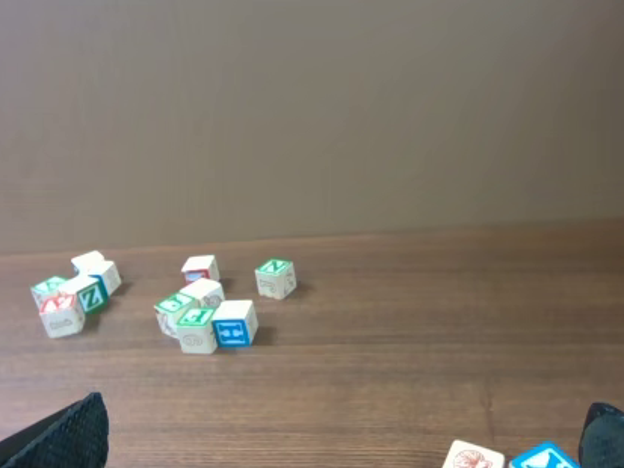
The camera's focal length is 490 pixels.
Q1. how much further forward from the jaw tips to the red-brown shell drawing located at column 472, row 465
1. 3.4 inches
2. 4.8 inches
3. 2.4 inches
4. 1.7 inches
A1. 2

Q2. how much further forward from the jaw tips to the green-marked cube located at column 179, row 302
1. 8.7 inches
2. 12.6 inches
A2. 2

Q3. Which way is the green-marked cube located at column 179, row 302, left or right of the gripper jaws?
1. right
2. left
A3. 2

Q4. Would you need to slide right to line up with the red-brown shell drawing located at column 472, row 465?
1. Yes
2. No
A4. 1

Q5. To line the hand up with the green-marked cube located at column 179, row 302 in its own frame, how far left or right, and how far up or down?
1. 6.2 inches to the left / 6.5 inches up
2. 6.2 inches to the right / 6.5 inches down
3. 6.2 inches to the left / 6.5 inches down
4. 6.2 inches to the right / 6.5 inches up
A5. 3

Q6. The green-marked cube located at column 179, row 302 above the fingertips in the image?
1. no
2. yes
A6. 2

